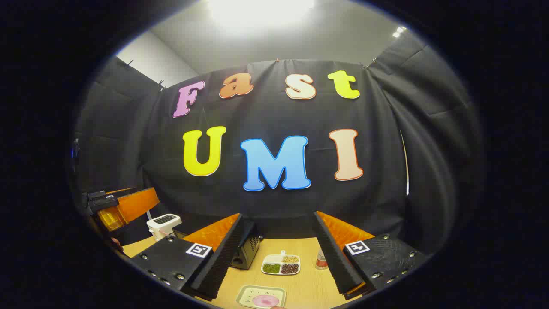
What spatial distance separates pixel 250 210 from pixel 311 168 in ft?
1.223

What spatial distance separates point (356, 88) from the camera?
1.898ft

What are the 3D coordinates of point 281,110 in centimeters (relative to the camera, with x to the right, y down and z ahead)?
(3.3, -26.8, 63.7)

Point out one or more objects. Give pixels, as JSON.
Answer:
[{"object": "pale tray", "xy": [261, 296]}]

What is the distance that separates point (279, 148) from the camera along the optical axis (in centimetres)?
62.5

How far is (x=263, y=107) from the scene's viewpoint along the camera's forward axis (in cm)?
65.2

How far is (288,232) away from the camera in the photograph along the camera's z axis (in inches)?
24.18

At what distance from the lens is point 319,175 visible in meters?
0.592

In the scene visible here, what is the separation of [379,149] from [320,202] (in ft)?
1.380

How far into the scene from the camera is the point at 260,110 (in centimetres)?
65.3

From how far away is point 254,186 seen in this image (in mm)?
631

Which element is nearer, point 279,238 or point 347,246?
point 347,246

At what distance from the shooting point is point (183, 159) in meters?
0.679

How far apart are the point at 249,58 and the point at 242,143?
163.9 cm

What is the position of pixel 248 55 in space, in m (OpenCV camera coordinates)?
(-0.353, -1.557, 1.316)

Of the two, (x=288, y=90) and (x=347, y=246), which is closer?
(x=347, y=246)

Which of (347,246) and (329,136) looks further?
(329,136)

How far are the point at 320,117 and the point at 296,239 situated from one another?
0.748 meters
